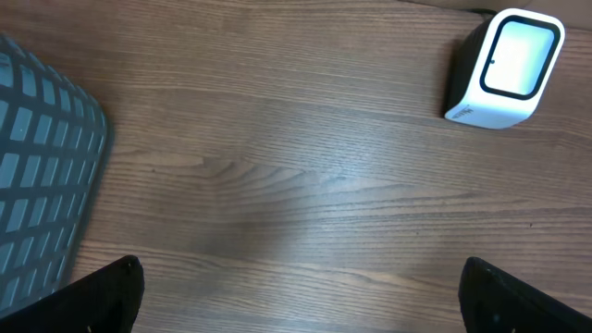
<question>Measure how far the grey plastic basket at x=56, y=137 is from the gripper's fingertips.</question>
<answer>~0.288 meters</answer>
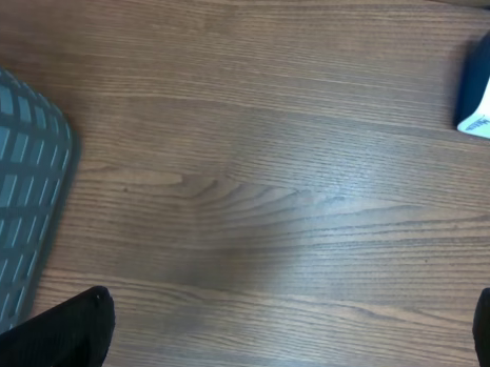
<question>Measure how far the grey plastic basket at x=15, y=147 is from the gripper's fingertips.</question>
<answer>~0.287 meters</answer>
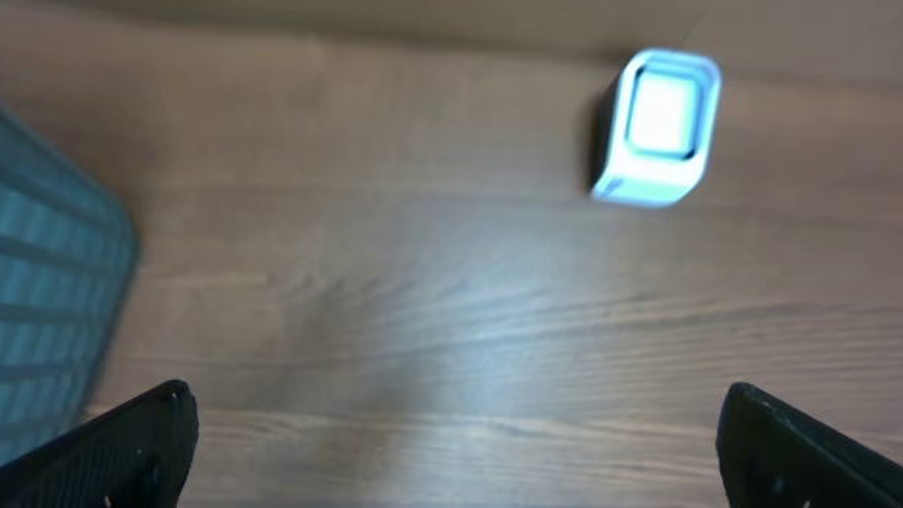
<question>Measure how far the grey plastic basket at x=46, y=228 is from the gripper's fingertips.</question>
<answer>~0.336 meters</answer>
